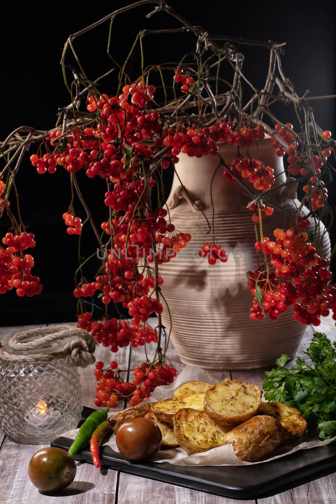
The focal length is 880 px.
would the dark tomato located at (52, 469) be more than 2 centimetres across Yep.
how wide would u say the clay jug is About 22 centimetres.
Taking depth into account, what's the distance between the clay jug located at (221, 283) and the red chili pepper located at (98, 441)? About 29 centimetres.
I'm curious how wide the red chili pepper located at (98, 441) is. About 1 centimetre.
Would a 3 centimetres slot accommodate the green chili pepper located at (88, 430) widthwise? Yep.
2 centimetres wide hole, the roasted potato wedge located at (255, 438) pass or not Nope.
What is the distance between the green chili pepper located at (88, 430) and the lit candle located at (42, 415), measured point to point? About 6 centimetres.
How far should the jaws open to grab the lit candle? About 4 centimetres.
